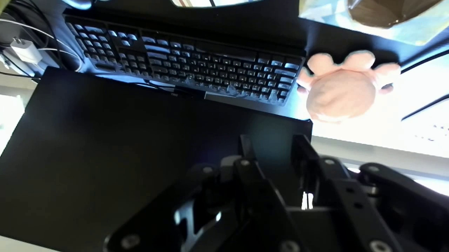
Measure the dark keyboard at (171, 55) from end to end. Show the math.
Physical size ≈ 39.3 cm
Edge pixels: (75, 39), (296, 77)
Size in the image = sqrt((296 - 75)^2 + (77 - 39)^2) = 224 px
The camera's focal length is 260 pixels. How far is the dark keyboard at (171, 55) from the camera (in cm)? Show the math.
Distance from the camera = focal length * physical size / size in the image = 260 * 39.3 / 224 = 45.6 cm
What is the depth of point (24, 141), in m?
0.443
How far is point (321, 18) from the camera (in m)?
0.212
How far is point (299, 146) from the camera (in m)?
0.153
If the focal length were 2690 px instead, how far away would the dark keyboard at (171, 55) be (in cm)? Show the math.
Distance from the camera = focal length * physical size / size in the image = 2690 * 39.3 / 224 = 472.0 cm
